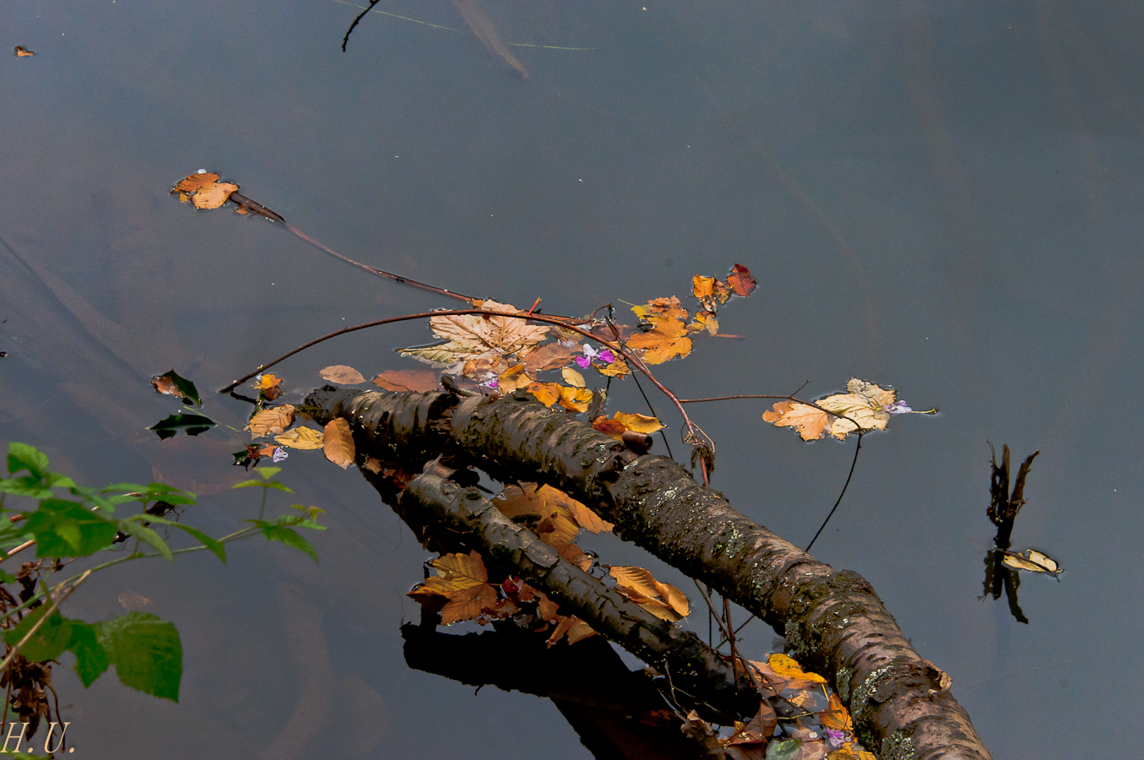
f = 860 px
Q: Could you tell me whether the orange fallen leaf located at (459, 586) would fit into a gap 3.6 cm wide?
A: Nope.
Q: Need depth of the thick bark-covered log located at (583, 594) from the camera.
A: 89.4 cm.
